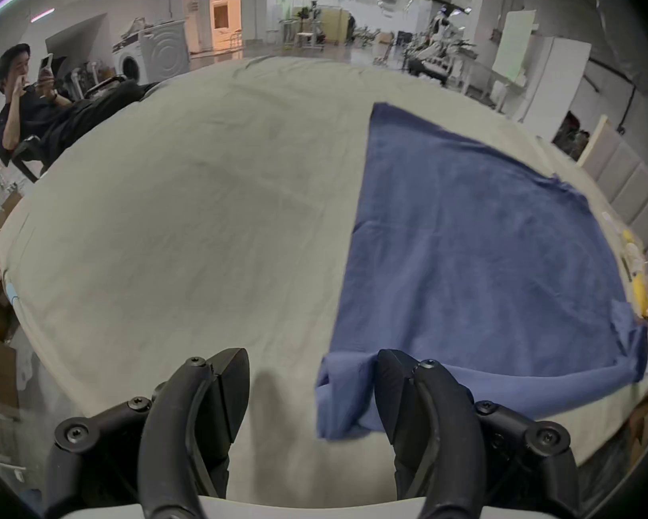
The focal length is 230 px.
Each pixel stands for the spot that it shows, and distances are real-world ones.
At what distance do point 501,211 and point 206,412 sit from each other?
335mm

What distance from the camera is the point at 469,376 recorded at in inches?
5.09

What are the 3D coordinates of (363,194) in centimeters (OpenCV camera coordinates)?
(3.8, -6.1, 20.6)

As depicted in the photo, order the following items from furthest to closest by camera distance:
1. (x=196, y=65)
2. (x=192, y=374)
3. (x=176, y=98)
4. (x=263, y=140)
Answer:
(x=196, y=65), (x=176, y=98), (x=263, y=140), (x=192, y=374)

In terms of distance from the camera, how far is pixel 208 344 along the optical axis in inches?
4.74

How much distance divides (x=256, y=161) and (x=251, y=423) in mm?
232

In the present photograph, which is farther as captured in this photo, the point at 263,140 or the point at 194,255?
the point at 263,140

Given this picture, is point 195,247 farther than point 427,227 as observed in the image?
No

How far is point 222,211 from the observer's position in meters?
0.177

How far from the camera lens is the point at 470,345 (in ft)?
0.453

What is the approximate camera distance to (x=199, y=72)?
533mm

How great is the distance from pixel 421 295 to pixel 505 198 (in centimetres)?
23.6

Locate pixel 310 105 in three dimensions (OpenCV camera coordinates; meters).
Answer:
(-0.021, -0.261, 0.328)

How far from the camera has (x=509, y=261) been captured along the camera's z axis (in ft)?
0.603

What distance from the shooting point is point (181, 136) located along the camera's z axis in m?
0.251

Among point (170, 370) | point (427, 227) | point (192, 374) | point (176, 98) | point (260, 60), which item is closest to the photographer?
point (192, 374)

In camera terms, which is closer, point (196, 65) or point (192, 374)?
point (192, 374)

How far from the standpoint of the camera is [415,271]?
163 mm

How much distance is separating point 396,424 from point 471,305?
118 mm

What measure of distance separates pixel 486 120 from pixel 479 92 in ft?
16.386

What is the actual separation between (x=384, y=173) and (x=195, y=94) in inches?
18.68

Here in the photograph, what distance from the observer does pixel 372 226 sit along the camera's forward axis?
0.606 ft

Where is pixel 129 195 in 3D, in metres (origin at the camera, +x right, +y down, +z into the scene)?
(-0.210, -0.068, 0.180)
